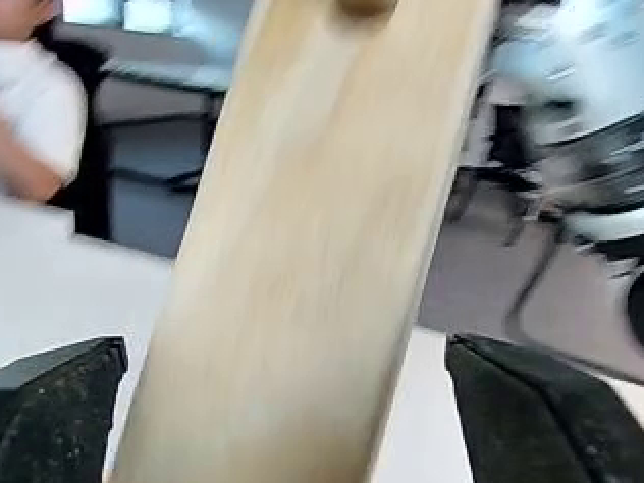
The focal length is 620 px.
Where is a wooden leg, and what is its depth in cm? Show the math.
Location: (278, 345)
Edges: (210, 159), (439, 223)
Apparent size = √((439 - 210)² + (223 - 159)²) = 238 px
True size ≈ 4.2 cm
Depth = focal length × true size / apparent size = 620 × 4.2 / 238 = 10.9 cm
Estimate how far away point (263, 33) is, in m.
0.112
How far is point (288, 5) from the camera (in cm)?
11.1
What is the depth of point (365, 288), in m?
0.102
